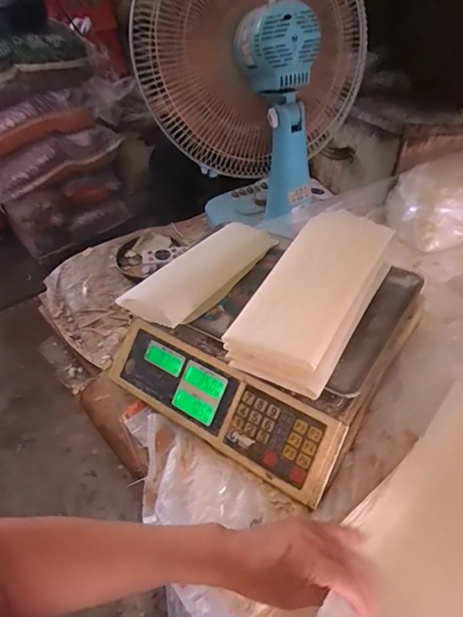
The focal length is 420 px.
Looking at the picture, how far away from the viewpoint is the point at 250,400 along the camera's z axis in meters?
0.498

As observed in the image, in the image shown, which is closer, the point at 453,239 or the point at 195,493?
the point at 195,493

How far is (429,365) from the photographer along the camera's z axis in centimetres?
55.4

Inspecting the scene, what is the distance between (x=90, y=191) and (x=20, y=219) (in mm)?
274

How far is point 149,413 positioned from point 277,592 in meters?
0.283

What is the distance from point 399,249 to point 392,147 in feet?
0.614

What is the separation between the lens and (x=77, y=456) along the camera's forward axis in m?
1.065

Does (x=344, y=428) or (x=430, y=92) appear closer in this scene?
(x=344, y=428)

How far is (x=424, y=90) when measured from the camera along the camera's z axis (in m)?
1.343

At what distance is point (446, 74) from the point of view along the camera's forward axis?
131.4 centimetres

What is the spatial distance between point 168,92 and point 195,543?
0.670 meters

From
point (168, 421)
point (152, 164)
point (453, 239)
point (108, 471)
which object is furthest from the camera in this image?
point (152, 164)

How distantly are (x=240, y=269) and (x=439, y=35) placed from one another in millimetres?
1130

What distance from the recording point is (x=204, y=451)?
52.6cm

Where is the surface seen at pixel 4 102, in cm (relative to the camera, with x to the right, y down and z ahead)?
(-64.7, -58.7, 120.4)

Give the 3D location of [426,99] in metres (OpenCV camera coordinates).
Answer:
(0.632, -0.675, 1.365)

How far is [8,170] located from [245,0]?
3.182 ft

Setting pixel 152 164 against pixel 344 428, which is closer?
pixel 344 428

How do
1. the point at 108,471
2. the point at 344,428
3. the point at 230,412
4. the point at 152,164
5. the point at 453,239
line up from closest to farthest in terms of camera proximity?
the point at 344,428 → the point at 230,412 → the point at 453,239 → the point at 108,471 → the point at 152,164

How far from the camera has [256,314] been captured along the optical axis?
457 millimetres

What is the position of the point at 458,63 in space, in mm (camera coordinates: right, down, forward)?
(697, -752, 1297)

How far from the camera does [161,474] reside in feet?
1.686

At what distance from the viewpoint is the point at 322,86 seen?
780 mm
